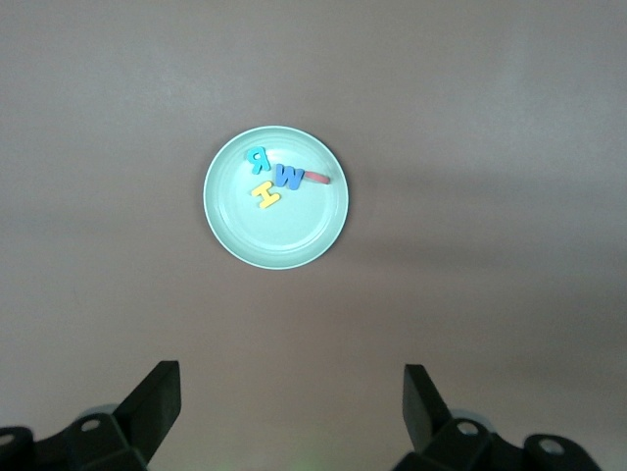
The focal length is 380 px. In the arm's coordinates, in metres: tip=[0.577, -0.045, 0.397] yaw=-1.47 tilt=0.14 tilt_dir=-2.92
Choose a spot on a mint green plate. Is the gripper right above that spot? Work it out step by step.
Mint green plate: pixel (281, 235)
Spot straight below the gripper: (304, 220)
Offset right in the image ≈ -0.033 m
Offset up in the image ≈ -0.023 m
Image right, in the arm's axes = (cos(yaw), sin(yaw)) = (cos(-1.47), sin(-1.47)) = (0.101, -0.995)
Image up, in the arm's axes = (-sin(yaw), cos(yaw)) = (0.995, 0.101)
Move = offset right × image right + offset up × image up = -0.033 × (0.101, -0.995) + (-0.023) × (0.995, 0.101) = (-0.026, 0.031) m
Target = tip + move = (0.577, -0.045) + (-0.026, 0.031) = (0.551, -0.014) m
Distance to move = √((-0.026)² + 0.031²) = 0.040 m
Lined up (within 0.02 m)? 0.040 ≥ 0.02, so no
